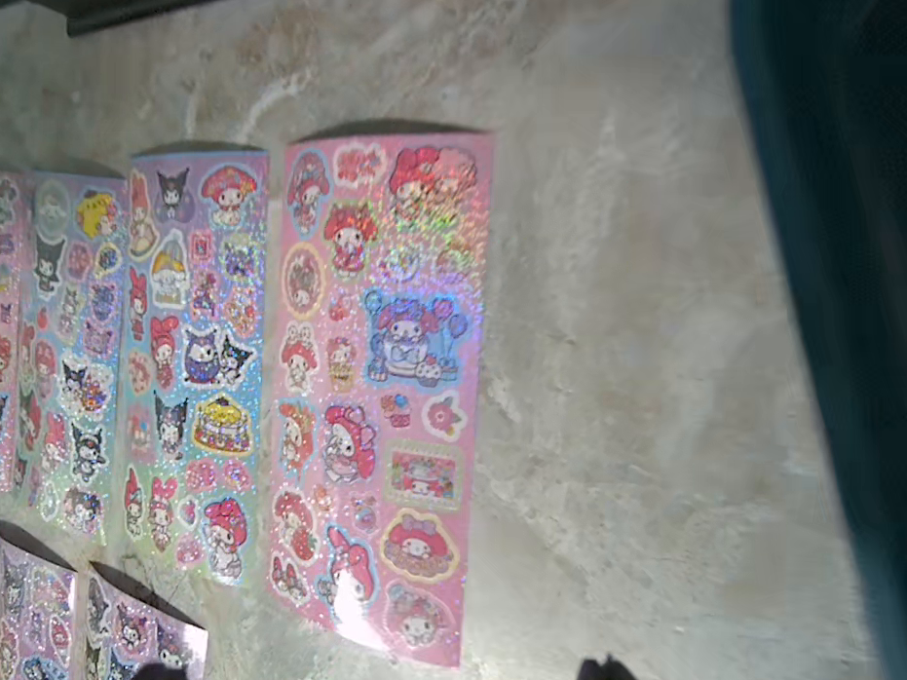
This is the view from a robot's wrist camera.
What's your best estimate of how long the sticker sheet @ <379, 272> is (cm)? ~17.5 cm
